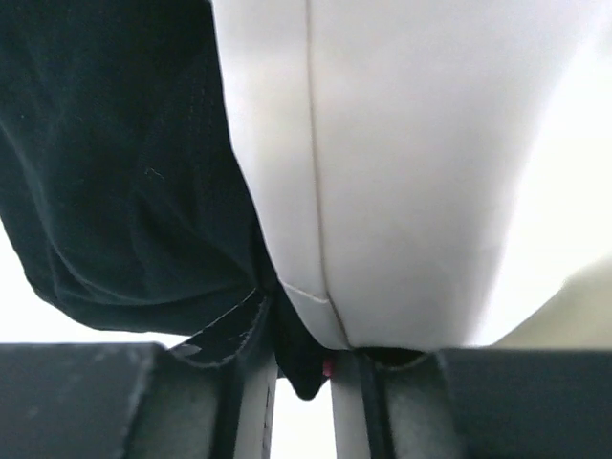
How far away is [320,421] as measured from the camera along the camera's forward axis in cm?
27.9

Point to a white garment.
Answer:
[411, 163]

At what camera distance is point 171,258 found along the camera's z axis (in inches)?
4.93

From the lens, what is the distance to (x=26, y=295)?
0.933ft

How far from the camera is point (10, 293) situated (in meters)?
0.286
